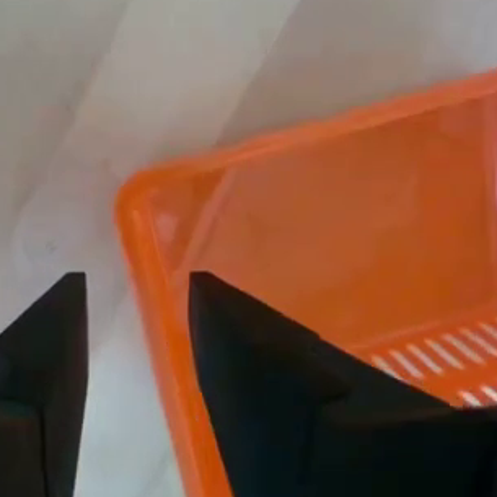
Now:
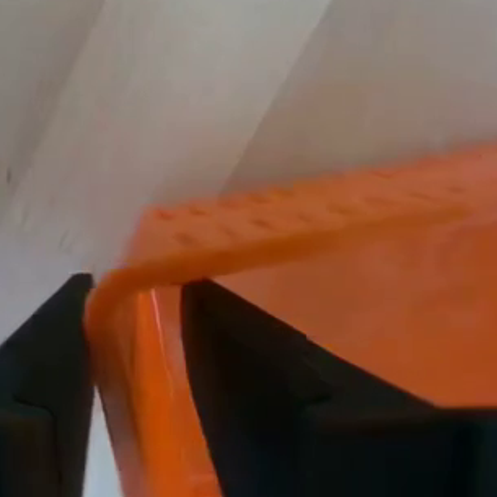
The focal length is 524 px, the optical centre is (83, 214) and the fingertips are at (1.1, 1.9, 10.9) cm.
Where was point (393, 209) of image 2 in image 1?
[349, 127]
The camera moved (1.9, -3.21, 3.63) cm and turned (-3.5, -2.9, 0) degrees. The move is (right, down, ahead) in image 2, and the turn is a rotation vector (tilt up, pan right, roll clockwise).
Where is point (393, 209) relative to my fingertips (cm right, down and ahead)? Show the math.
Same point in image 1: (349, 127)
Lens distortion: small
With the camera's turn undone = (349, 127) rotated by (3.5, 2.9, 0) degrees = (387, 91)
Disparity in y = 91 − 209 = -118 px
Pixels from centre = 91 − 214 = -123 px
Depth = (focal length × move down − pixels from centre × move ahead) ÷ disparity = (524 × (-3.21) − (-123) × 3.63) ÷ (-118) = (-1682.04 − (-446.49)) ÷ (-118) = -1235.55 ÷ (-118) = 10.5 cm
Right of the camera = (x − centre x) × depth ÷ focal length = (393 − 83) × 10.5 ÷ 524 = 6.2 cm
Down from the camera = (y − centre y) × depth ÷ focal length = (209 − 214) × 10.5 ÷ 524 = -0.1 cm
From the fingertips = (right, down, depth) − fingertips = (6.2, -0.1, 10.5) − (1.1, 1.9, 10.9) = (5.1, -2.0, -0.4) cm
Is that point where the fingertips would close? no
